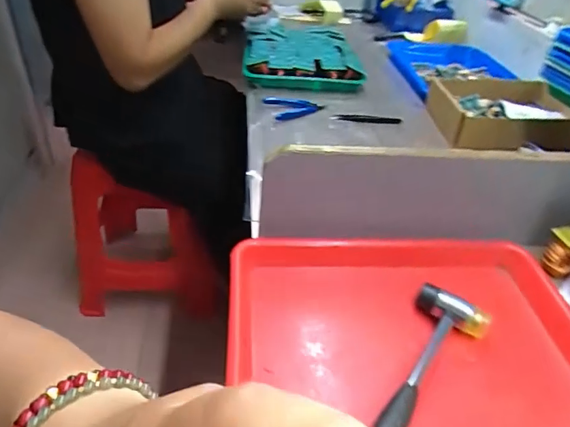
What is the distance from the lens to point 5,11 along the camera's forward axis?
146.8 cm

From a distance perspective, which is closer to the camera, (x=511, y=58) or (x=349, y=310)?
(x=349, y=310)

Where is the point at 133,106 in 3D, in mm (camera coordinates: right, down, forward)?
(-304, -216, 887)

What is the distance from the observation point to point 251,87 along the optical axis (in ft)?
2.840

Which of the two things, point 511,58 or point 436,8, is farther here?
point 436,8

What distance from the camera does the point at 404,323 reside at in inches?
17.33

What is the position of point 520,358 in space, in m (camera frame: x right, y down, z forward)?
(0.220, 0.136, 0.405)

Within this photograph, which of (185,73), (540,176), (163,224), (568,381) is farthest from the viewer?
(163,224)

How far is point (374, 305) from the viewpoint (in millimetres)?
445

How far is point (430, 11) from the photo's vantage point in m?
1.247

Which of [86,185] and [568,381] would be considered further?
[86,185]

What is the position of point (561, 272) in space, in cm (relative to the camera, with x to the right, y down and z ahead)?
(31.1, 6.6, 48.8)

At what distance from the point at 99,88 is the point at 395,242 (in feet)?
2.314

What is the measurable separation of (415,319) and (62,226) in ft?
5.514

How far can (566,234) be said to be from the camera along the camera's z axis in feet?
1.542

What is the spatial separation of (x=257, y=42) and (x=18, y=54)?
1120mm

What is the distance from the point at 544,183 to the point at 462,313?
0.202 meters

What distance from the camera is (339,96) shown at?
88.2cm

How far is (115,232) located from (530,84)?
1315mm

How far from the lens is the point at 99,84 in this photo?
0.886 m

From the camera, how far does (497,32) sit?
3.654ft

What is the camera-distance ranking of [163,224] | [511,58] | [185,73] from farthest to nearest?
[163,224], [511,58], [185,73]

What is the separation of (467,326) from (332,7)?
102.3cm
